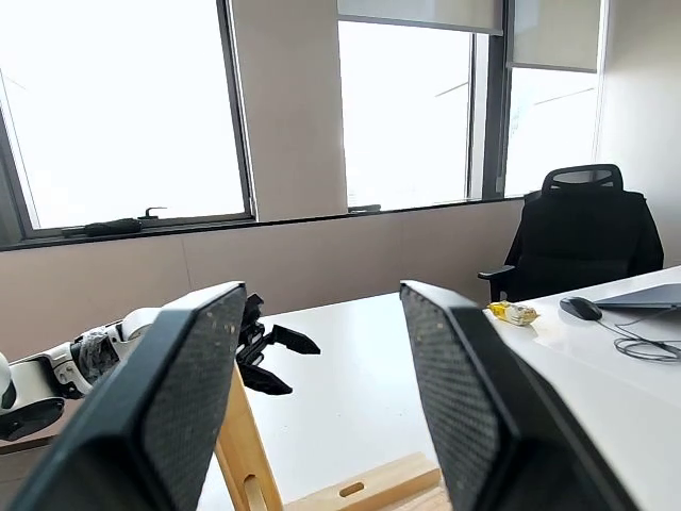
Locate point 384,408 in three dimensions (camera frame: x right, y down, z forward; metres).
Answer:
(0.079, 0.210, 0.503)

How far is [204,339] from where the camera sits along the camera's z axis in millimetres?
77

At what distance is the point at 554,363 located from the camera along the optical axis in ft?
1.896

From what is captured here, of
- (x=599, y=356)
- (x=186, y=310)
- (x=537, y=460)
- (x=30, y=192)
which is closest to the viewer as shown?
(x=537, y=460)

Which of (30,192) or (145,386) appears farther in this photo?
(30,192)

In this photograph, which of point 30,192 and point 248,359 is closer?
point 248,359

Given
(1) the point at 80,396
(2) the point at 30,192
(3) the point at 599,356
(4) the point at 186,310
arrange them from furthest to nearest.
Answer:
1. (2) the point at 30,192
2. (3) the point at 599,356
3. (1) the point at 80,396
4. (4) the point at 186,310

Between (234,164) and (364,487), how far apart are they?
1449 mm

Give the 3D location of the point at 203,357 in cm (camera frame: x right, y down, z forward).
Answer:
(-3.0, 2.0, 7.6)

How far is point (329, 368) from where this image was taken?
0.622 metres

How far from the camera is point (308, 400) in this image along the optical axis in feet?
1.755

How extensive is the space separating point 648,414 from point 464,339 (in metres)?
0.577

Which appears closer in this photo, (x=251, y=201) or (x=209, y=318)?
(x=209, y=318)

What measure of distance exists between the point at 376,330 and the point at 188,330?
0.714m

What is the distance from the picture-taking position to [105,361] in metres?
0.364

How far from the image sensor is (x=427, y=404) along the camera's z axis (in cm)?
8.6

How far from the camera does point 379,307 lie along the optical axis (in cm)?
89.6

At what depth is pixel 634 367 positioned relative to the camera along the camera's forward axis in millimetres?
540

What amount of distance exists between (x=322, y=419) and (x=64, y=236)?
4.576 ft

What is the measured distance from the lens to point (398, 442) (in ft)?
1.432

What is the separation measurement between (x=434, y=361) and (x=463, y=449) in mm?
20

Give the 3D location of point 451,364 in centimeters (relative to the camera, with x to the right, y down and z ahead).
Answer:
(2.6, 2.0, 7.0)

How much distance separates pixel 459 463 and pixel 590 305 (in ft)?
2.873
